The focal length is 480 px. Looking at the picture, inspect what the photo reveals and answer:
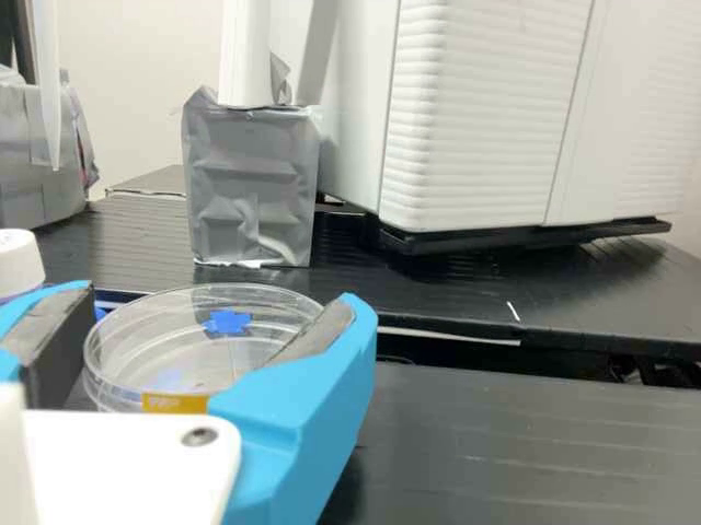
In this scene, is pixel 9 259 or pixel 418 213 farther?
pixel 418 213

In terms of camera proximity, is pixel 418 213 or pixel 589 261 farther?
pixel 589 261

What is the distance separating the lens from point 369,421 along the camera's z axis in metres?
0.182

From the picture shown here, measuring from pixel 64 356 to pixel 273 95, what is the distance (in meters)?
0.300

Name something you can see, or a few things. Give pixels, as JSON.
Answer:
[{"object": "lid", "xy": [262, 305]}]

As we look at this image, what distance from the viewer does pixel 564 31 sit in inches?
12.67

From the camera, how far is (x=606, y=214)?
1.335ft

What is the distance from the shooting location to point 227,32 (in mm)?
303

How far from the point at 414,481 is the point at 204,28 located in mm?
881

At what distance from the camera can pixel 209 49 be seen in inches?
33.58

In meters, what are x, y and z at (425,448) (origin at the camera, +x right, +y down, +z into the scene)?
(0.025, 0.067, 0.171)

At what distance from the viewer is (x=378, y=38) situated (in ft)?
1.087

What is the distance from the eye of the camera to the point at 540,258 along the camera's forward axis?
40.8 centimetres

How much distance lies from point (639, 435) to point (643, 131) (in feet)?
0.974

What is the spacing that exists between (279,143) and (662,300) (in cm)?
28.9

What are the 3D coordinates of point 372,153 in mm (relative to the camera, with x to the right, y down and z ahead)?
(13, -80, 350)

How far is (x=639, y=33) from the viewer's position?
0.353 meters
